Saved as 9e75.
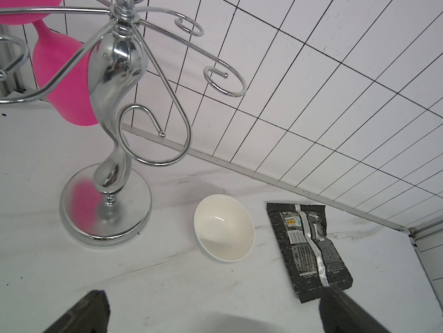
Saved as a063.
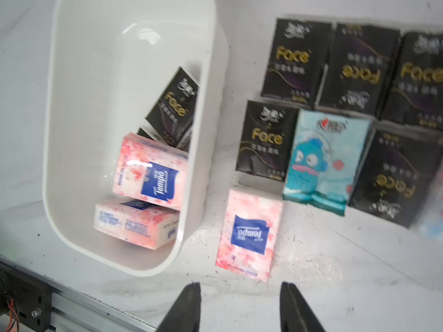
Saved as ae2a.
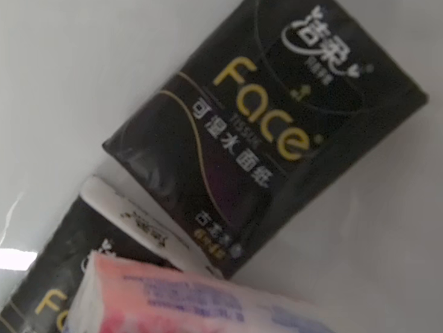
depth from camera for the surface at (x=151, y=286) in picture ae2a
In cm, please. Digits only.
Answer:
9.1
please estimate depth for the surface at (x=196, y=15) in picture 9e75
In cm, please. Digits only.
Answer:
37.6
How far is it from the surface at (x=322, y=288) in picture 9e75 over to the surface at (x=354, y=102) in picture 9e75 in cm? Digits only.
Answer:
36.7
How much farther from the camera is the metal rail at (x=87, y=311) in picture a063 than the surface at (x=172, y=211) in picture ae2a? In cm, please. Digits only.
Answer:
21.0
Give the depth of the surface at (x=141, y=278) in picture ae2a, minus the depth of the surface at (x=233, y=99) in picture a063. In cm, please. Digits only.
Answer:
-13.0
